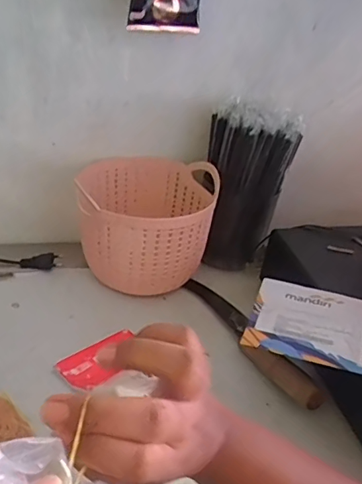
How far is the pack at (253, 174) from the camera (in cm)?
67.4
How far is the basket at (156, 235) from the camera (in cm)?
66.5
